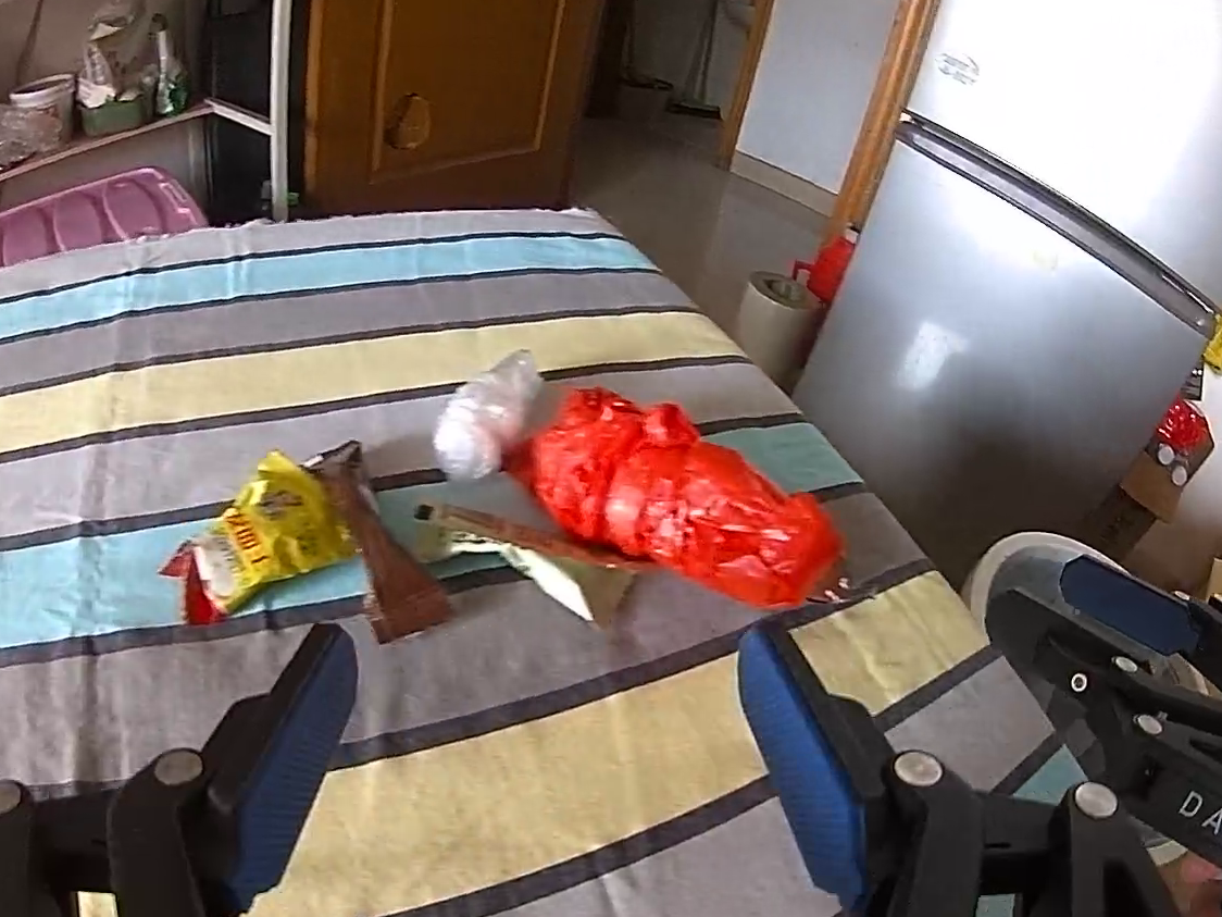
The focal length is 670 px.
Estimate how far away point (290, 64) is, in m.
0.99
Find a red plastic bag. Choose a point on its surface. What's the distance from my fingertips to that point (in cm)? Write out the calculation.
Where the fingertips would meet: at (542, 631), depth ≈ 13.1 cm
Red plastic bag: at (628, 478), depth ≈ 21.2 cm
Ahead = object depth − fingertip depth = 21.2 − 13.1 = 8.1 cm
Right of the fingertips ≈ 2.7 cm
Down from the fingertips ≈ -2.8 cm
Total distance = √(ahead² + right² + down²) = √(8.1² + 2.7² + (-2.8)²) = 9.0 cm
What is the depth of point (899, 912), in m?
0.05
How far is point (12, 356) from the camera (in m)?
0.27
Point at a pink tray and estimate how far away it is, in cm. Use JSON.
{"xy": [139, 202], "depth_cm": 82.6}
